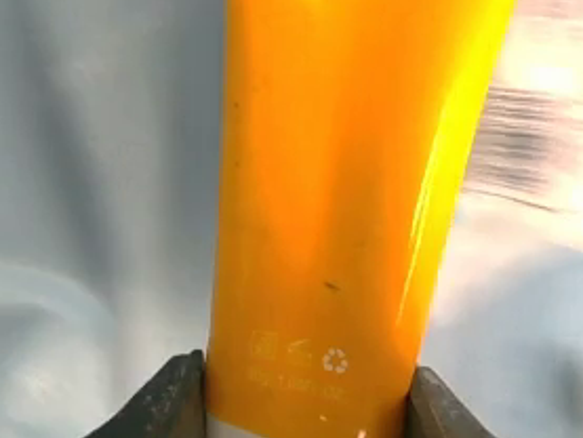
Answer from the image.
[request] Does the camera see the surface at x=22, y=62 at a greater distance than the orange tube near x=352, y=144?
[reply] yes
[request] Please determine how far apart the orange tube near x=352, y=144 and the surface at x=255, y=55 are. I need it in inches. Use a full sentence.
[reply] The surface at x=255, y=55 lies at a distance from the orange tube near x=352, y=144 of about 0.7 inches.
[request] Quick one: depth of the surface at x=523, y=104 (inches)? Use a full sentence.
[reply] The depth of the surface at x=523, y=104 is 5.7 inches.
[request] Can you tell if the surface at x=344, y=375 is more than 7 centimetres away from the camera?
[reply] yes
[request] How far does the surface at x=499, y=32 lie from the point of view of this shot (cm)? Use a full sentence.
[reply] The surface at x=499, y=32 appears at a camera distance of 11.7 centimetres.
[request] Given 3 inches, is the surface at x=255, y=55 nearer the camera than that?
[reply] no
